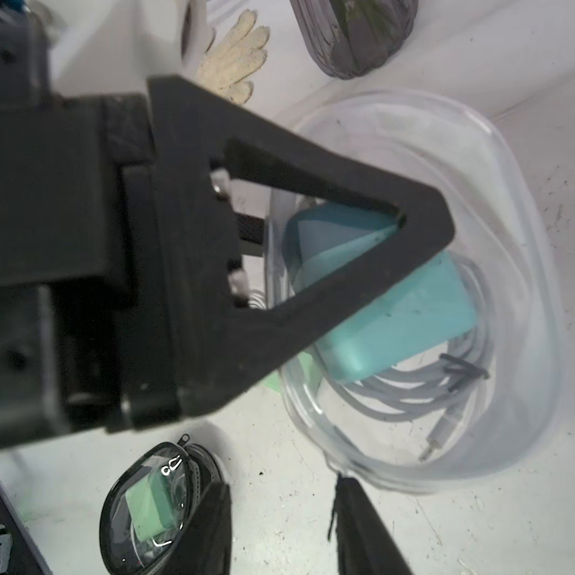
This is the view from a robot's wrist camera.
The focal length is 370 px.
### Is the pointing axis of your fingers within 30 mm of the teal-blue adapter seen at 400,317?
no

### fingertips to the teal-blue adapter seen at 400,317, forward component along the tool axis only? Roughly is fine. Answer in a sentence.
Along the gripper's pointing direction, the teal-blue adapter seen at 400,317 lies ahead of the fingertips by 24 mm.

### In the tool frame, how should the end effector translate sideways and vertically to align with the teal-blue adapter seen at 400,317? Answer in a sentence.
The sideways and vertical offset from the gripper's axis to the teal-blue adapter seen at 400,317 is 33 mm to the right and 37 mm up.

